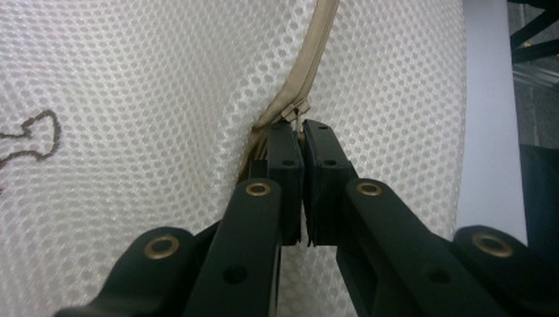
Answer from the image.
The camera sees point (94, 93) at a depth of 0.135 metres.
From the camera's viewpoint, the farther of point (297, 102) and point (211, 21) is point (211, 21).
The z-distance from the camera to point (56, 131) is 0.127 metres.
Taking depth into account, point (94, 93) and point (211, 21) are 0.066 metres apart.
The vector from point (56, 131) to point (332, 85) has a length of 0.124 metres.
